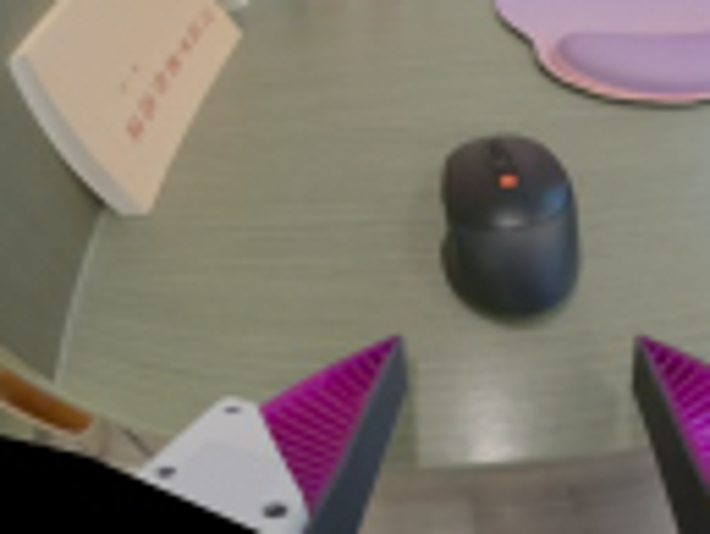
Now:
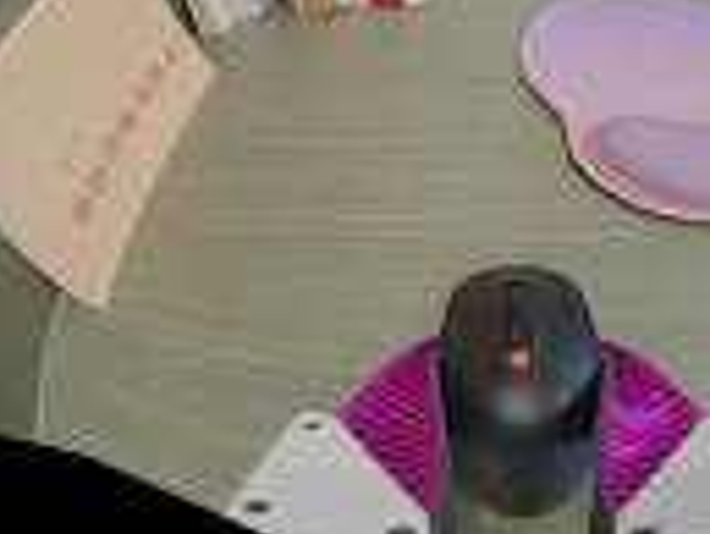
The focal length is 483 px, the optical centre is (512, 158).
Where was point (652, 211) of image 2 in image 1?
[606, 96]
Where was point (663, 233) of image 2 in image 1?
[615, 112]
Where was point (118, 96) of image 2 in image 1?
[166, 42]
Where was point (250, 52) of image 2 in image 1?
[271, 18]
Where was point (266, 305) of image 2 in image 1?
[301, 181]
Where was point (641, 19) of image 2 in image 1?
out of view
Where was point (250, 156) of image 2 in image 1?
[280, 86]
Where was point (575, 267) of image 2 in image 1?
[547, 135]
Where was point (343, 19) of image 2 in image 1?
out of view
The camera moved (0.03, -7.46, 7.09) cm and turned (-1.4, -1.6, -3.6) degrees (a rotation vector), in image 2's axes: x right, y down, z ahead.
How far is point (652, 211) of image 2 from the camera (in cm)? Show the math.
Match in image 1: (606, 96)
Lens distortion: small
Corrected for the turn = (606, 96) rotated by (1.4, 1.6, 3.6) degrees = (625, 90)
Parallax in y = 90 − 211 = -121 px
Pixels from centre = 90 − 158 = -68 px
Depth = (focal length × move down − pixels from centre × move ahead) / parallax = (483 × (-7.46) − (-68) × 7.09) / (-121) = (-3603.18 − (-482.12)) / (-121) = -3121.06 / (-121) = 25.8 cm
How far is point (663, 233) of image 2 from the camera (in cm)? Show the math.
Match in image 1: (615, 112)
Lens distortion: small
Corrected for the turn = (615, 112) rotated by (1.4, 1.6, 3.6) degrees = (633, 107)
Parallax in y = 107 − 233 = -126 px
Pixels from centre = 107 − 158 = -51 px
Depth = (focal length × move down − pixels from centre × move ahead) / parallax = (483 × (-7.46) − (-51) × 7.09) / (-126) = (-3603.18 − (-361.59)) / (-126) = -3241.59 / (-126) = 25.7 cm
